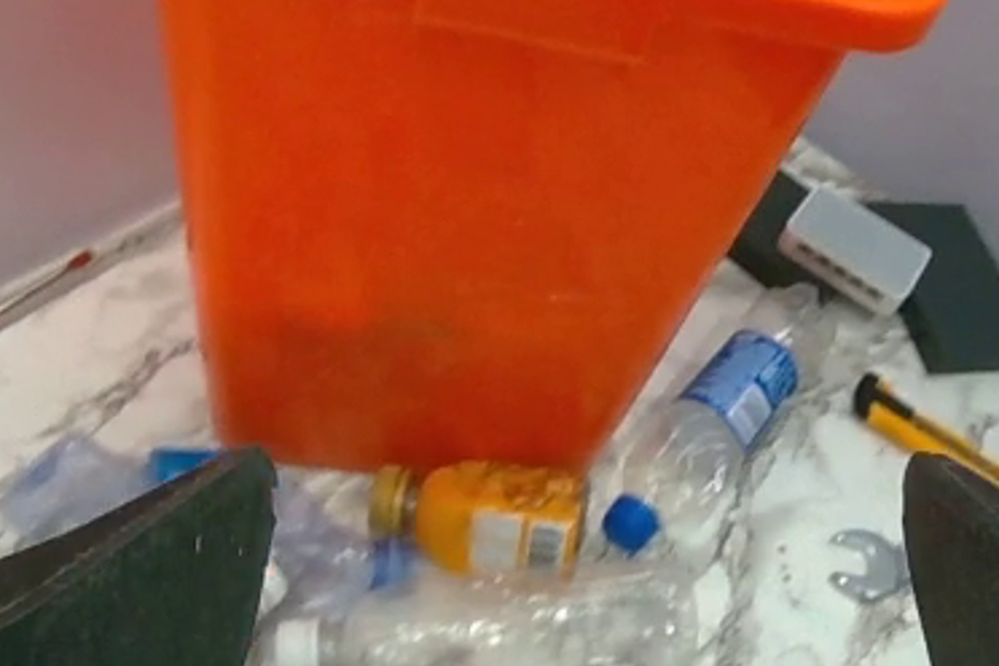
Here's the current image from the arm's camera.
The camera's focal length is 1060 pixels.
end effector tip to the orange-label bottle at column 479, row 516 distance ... 16.6 inches
